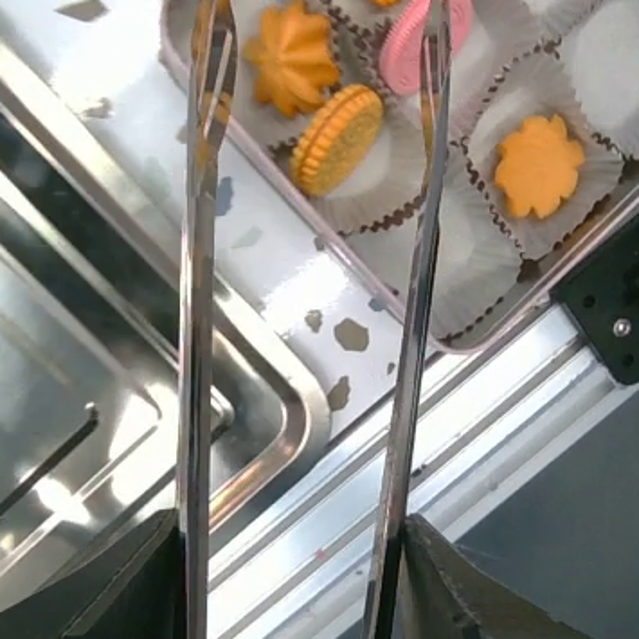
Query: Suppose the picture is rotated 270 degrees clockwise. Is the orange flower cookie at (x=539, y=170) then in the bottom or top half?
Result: top
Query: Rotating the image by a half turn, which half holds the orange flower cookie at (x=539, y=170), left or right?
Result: left
